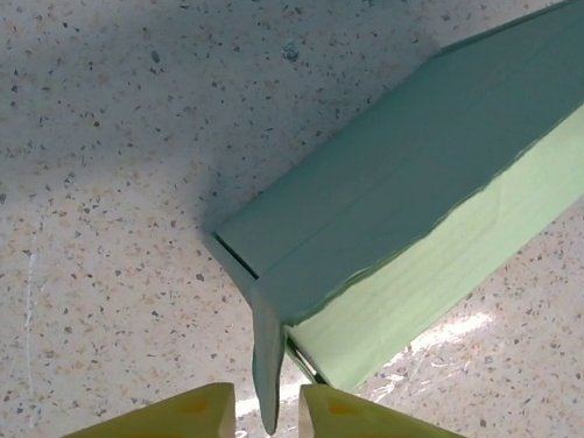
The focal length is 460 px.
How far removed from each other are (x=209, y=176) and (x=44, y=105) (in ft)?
0.264

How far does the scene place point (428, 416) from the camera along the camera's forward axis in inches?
9.60

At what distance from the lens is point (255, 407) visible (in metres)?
0.225

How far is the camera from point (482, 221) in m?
0.120

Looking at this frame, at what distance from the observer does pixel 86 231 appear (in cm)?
20.5

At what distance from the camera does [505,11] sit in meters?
0.243

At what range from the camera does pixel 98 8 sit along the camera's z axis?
0.203 metres

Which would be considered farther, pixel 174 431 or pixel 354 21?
pixel 354 21

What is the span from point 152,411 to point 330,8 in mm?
206

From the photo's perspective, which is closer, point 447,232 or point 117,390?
point 447,232

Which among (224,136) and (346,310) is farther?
(224,136)

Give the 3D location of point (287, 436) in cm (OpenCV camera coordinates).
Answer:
(-0.2, 11.2, 22.9)

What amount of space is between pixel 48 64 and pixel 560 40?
7.88 inches

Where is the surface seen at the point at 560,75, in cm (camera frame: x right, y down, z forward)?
(7.5, -4.0, 13.3)

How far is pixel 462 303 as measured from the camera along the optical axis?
9.62 inches

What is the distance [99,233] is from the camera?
0.678 ft

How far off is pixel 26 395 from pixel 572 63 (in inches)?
9.85
